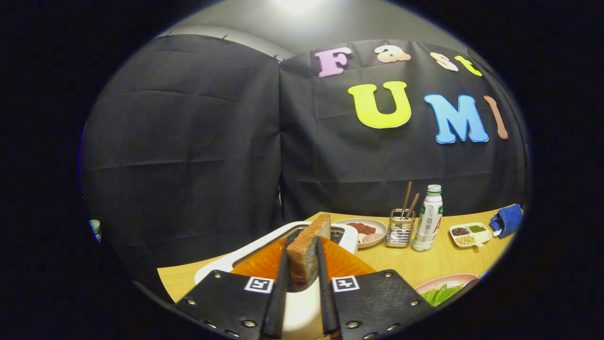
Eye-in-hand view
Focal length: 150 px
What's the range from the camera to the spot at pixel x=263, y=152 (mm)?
About 807 mm.

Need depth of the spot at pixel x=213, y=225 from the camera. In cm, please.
55.7 cm, roughly.

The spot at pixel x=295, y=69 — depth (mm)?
Depth: 863 mm.

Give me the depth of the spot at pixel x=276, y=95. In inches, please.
Approximately 34.2 in.

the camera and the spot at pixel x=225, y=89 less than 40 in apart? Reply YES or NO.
YES

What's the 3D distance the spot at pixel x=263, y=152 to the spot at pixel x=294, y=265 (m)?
My estimate is 0.772 m.

